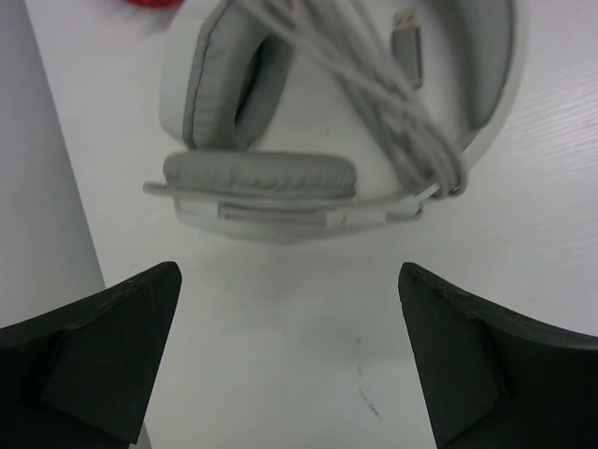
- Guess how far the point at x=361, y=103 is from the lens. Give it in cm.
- Estimated at 24.1 cm.
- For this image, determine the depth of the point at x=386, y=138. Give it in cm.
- Around 23.6 cm.
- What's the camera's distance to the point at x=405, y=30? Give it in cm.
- Depth: 22.2 cm.
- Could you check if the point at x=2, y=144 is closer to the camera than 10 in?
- No
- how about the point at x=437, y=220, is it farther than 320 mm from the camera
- No
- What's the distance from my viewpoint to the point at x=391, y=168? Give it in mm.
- Approximately 241 mm.
